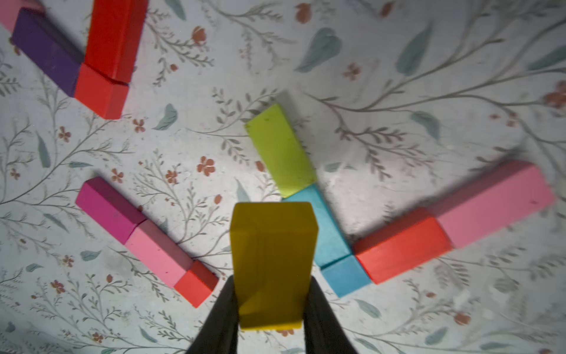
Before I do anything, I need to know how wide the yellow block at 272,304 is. approx. 1.1 inches
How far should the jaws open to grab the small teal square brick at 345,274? approx. 1.2 inches
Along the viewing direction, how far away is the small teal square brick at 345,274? approx. 6.2 inches
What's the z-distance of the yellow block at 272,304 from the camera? approx. 3.3 inches
